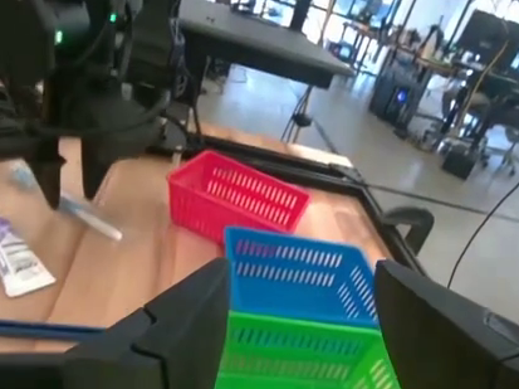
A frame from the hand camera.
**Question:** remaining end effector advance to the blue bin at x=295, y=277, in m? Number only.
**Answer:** 0.290

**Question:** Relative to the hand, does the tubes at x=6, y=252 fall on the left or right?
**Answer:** left

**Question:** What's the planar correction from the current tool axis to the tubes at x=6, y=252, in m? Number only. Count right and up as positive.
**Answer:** (-0.236, -0.102)

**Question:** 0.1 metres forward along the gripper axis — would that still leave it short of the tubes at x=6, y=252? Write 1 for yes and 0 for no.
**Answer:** 1

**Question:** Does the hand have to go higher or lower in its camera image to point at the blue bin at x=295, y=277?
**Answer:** down

